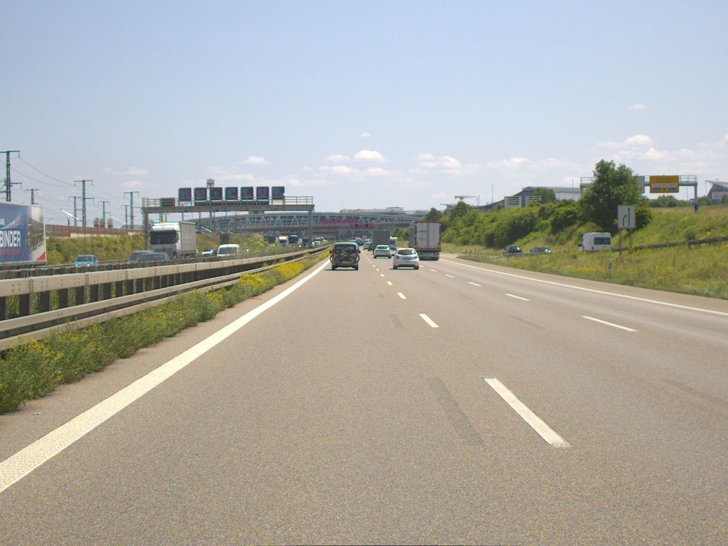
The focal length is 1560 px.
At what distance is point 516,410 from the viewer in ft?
47.9

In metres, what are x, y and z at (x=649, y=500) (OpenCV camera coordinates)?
(1.73, 1.37, 9.46)

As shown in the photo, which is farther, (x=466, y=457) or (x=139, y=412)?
(x=139, y=412)

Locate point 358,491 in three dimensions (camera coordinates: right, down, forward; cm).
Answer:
(-3, 136, 974)

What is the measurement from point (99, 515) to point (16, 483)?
1.35m

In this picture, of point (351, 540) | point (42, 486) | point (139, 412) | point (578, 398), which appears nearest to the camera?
point (351, 540)

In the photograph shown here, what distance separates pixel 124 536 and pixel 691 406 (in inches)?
321

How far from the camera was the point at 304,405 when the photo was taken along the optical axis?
1496 cm

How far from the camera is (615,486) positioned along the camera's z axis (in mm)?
10081

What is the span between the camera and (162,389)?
16.5 meters

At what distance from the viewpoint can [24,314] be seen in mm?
18941

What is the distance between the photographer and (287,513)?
29.2 ft

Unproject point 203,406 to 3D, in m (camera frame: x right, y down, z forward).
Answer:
(-1.52, 1.26, 14.80)

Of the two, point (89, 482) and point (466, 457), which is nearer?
point (89, 482)

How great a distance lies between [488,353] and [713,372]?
13.1ft

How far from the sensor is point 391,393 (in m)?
16.3

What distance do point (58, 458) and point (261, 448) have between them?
154 centimetres

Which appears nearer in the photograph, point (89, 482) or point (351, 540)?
point (351, 540)

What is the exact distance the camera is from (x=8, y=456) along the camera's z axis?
11353 mm

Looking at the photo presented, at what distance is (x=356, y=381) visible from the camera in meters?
17.6

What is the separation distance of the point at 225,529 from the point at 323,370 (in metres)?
10.7

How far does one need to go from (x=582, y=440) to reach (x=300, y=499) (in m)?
3.63

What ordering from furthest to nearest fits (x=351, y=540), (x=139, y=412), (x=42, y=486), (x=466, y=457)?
1. (x=139, y=412)
2. (x=466, y=457)
3. (x=42, y=486)
4. (x=351, y=540)
